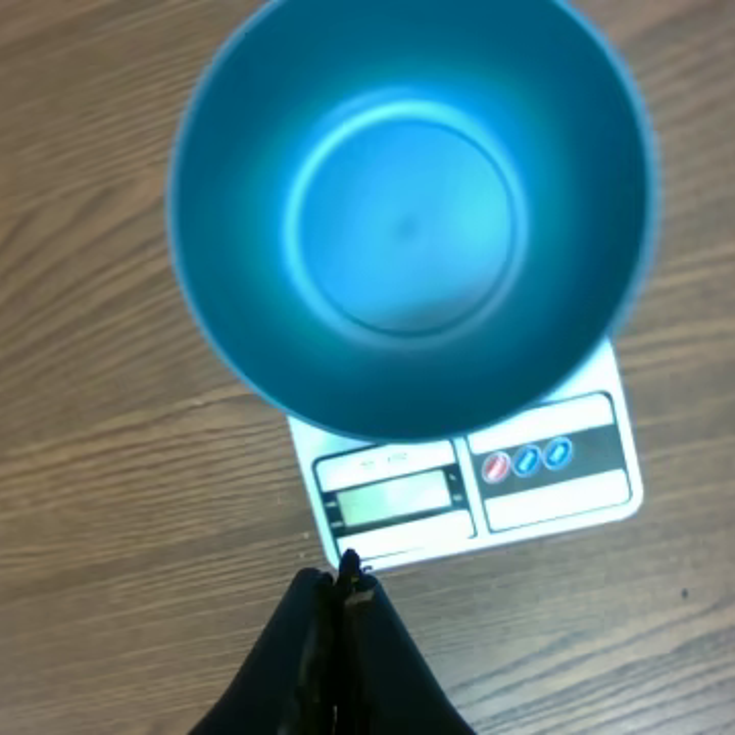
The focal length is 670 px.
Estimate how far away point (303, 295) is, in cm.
29.4
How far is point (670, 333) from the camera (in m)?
0.31
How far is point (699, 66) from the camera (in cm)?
30.7
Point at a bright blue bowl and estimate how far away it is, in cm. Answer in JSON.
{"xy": [413, 197], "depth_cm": 29.0}
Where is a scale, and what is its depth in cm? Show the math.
Location: (531, 478)
Edge pixels: (310, 504), (630, 426)
Apparent size = sqrt((630 - 310)**2 + (504 - 426)**2) = 329 px
Real size ~ 15.3 cm
Depth = focal length * real size / apparent size = 670 * 15.3 / 329 = 31.2 cm
